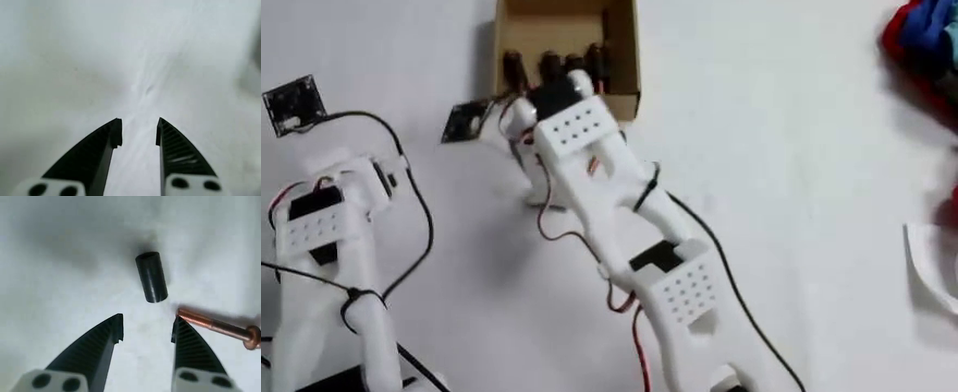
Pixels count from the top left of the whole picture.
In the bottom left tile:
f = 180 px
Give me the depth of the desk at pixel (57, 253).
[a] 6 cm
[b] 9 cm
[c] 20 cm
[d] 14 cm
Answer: d
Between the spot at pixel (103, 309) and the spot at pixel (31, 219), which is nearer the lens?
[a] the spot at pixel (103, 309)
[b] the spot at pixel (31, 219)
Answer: b
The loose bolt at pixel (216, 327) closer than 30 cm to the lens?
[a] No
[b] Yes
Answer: b
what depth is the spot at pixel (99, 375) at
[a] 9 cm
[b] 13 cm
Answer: a
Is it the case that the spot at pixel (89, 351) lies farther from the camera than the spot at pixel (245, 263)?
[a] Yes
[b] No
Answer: b
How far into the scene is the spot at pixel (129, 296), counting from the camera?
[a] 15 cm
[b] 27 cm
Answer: a
